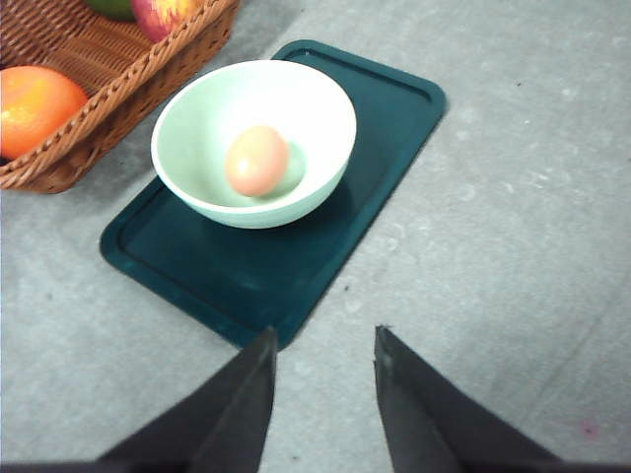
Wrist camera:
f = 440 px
1. From where this photo was taken, how far away is the surface at <407, 17>?
439 millimeters
2. Does the surface at <384, 29> fall at a range of less than 200 millimeters from the camera?
No
3. Along the viewing direction, how far away is the surface at <103, 69>?
423 millimeters
